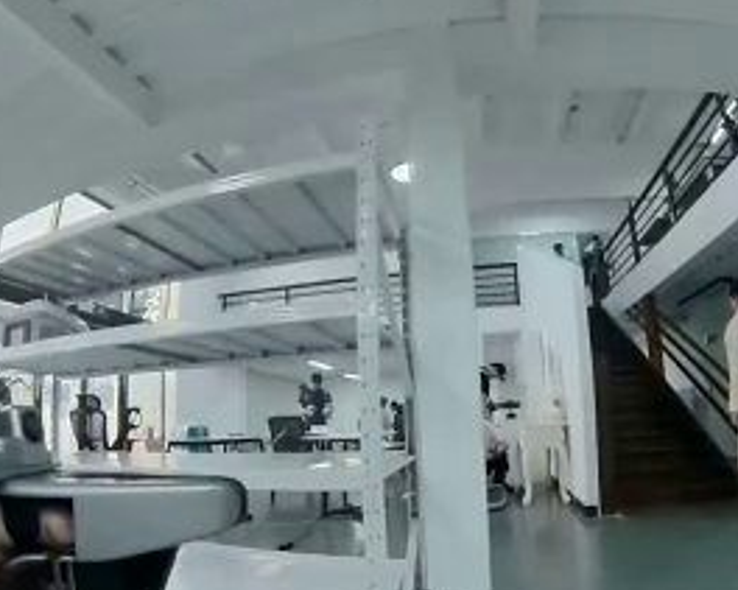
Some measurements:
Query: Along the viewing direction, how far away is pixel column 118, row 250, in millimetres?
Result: 1674 millimetres
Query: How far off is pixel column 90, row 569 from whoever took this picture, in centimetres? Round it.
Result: 17 centimetres
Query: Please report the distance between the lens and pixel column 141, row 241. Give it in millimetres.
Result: 1616 millimetres
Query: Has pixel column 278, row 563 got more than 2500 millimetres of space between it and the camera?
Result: no
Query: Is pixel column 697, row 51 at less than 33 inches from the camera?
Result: no
